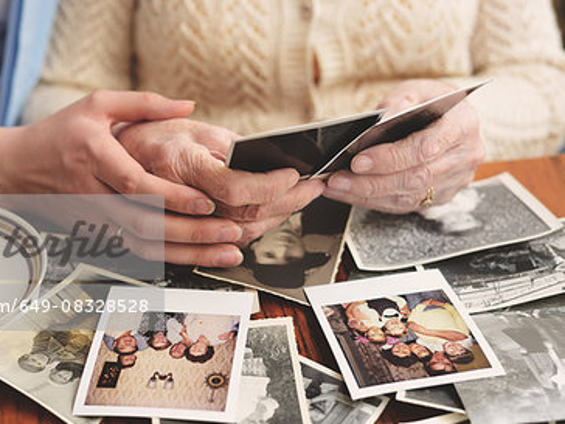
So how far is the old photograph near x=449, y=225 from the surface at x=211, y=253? ~15.0 cm
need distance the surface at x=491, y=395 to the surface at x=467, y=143 ~17.8 cm
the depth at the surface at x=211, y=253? ~52.5 cm
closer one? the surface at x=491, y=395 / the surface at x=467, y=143 the surface at x=491, y=395
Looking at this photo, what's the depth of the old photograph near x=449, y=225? ~56.2 cm
